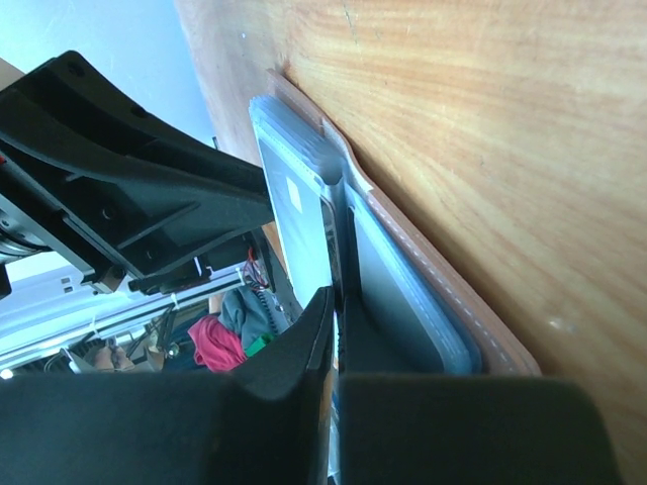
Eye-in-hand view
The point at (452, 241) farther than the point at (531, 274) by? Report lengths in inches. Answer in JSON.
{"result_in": 0.8}
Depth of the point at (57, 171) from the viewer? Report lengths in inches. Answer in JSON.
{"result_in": 8.0}
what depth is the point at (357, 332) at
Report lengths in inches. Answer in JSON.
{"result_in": 4.0}
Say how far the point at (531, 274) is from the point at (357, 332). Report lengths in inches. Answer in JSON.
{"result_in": 1.8}
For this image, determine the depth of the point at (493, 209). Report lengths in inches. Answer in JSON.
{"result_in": 2.7}
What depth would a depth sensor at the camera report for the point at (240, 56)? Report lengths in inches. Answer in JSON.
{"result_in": 9.9}
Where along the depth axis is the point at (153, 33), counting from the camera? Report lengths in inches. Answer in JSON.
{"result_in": 27.4}
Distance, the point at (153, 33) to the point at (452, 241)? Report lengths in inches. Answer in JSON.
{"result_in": 29.5}
